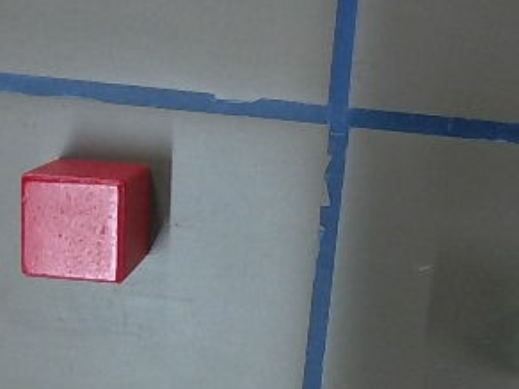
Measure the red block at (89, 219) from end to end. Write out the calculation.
True span ≈ 6.5 cm
Edge pixels: (21, 216), (149, 223)
Span in pixels = √((149 − 21)² + (223 − 216)²) = 128 px
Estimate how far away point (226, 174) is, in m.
0.422
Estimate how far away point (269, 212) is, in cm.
42.4
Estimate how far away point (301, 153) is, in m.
0.417
